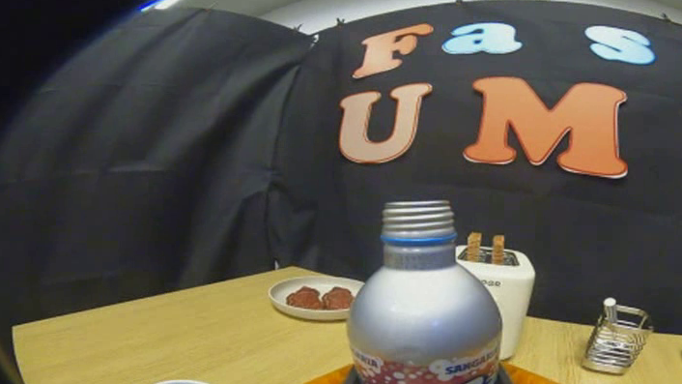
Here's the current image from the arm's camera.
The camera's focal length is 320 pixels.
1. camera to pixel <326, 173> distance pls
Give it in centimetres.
~97.4 cm
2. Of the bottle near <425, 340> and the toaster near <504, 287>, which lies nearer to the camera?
The bottle
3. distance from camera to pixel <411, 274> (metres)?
~0.107 m
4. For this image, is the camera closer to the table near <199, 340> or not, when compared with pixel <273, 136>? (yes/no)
Yes
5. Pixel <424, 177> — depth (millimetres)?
~777 mm
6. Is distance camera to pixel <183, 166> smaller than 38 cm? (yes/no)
No
